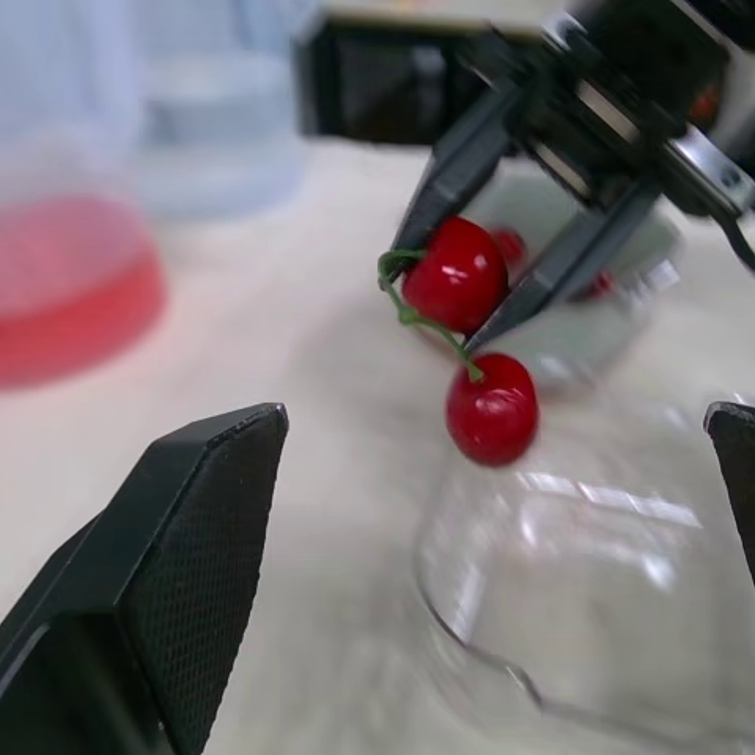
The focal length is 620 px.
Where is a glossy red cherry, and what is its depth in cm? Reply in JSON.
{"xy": [494, 408], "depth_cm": 15.2}
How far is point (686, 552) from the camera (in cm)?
29.6
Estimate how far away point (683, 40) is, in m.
0.16
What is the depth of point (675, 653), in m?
0.26
